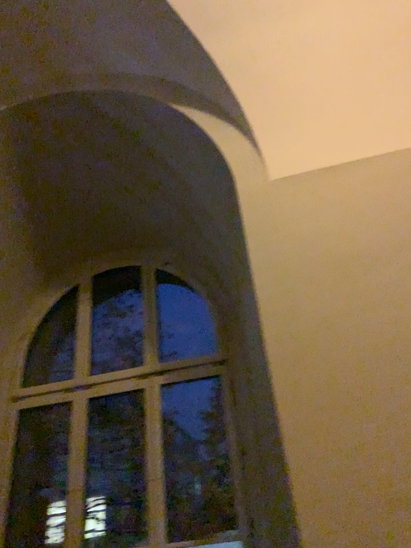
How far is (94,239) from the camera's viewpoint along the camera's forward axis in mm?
3689

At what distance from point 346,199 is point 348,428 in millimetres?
923

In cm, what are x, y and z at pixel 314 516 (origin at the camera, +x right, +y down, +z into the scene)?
(32, 73, 134)

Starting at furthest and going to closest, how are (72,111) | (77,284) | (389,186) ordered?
(77,284) > (72,111) > (389,186)

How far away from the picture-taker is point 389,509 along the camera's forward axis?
51.7 inches

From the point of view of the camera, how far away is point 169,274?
3.74 meters

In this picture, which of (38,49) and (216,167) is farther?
(38,49)

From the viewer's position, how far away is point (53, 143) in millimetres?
3010

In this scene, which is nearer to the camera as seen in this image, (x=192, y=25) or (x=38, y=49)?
(x=192, y=25)

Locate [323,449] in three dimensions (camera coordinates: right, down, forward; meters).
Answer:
(0.37, 0.57, 1.43)

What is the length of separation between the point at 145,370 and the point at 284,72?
209 cm

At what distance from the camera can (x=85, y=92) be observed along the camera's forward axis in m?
2.77

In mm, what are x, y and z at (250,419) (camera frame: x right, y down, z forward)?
(280, 922, 2779)

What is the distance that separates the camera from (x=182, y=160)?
104 inches

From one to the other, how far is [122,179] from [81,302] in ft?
3.44

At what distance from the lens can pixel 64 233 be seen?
11.8 ft

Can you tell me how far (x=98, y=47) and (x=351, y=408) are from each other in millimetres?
2332

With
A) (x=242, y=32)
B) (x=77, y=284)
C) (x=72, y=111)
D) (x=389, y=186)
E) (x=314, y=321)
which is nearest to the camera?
(x=314, y=321)

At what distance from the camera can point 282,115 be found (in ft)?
7.01

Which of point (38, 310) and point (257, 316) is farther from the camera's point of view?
point (38, 310)

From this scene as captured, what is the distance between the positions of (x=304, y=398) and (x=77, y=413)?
210 centimetres

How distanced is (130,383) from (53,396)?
57 cm

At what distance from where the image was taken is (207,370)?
3107 millimetres
